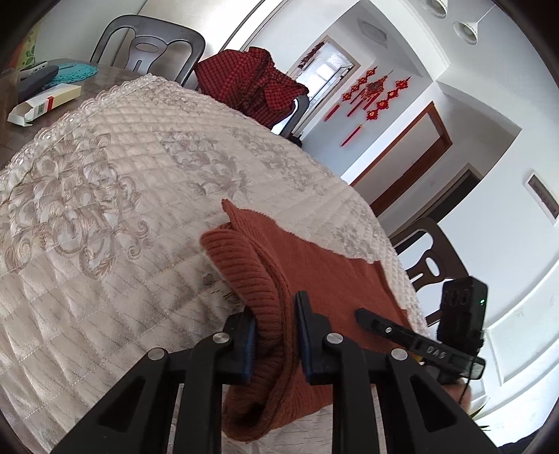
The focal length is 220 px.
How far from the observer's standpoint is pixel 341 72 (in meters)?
2.578

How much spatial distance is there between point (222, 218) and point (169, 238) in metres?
0.067

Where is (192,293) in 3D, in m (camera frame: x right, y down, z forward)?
(-0.061, 0.040, 0.145)

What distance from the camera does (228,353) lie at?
7.2cm

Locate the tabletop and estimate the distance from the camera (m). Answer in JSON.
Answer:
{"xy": [105, 196], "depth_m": 0.139}

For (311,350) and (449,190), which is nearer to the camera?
(311,350)

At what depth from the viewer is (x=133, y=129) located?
0.210 meters

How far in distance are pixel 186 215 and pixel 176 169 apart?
0.236 feet

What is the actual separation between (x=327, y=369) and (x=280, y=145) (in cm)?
52.7

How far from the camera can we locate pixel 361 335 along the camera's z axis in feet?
0.667

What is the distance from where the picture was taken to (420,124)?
6.337 ft

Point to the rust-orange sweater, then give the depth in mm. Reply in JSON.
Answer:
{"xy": [325, 279], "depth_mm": 234}

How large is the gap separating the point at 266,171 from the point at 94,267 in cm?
30.3

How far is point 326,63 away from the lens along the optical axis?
251.9cm

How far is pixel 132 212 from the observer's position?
0.494 ft

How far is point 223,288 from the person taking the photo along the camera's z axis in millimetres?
166

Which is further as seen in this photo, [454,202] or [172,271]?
[454,202]

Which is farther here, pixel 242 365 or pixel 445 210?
pixel 445 210

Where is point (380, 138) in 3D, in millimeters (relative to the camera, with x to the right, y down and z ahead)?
(1136, -1095, 1939)
